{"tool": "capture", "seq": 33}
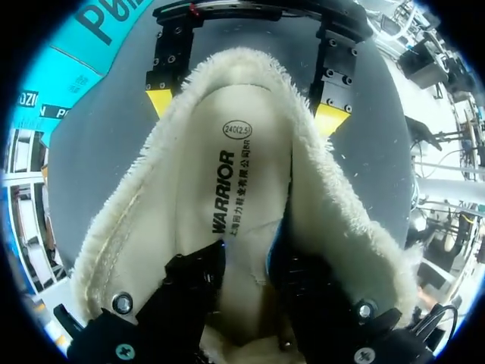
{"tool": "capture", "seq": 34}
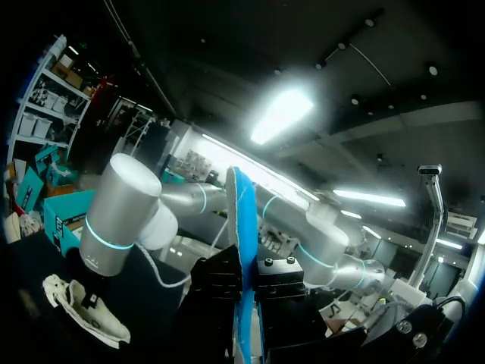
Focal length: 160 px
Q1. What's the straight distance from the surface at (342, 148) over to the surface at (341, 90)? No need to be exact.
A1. It comes to 1.47 metres.

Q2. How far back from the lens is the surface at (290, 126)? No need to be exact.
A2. 3.69 metres.

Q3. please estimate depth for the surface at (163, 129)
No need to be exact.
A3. It's 1.63 metres away.

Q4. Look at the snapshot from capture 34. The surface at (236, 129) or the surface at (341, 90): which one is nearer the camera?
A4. The surface at (341, 90) is the nearer one.

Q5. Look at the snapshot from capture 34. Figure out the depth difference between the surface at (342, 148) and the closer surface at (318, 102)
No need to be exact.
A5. That's about 0.62 metres.

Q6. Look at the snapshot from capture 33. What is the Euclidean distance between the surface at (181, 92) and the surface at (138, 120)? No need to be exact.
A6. Roughly 0.08 metres.

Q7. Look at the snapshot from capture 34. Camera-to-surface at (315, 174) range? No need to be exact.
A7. Its depth is about 5.50 metres.

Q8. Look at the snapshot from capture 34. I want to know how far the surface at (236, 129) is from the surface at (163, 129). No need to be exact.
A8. Best guess: 3.95 metres.

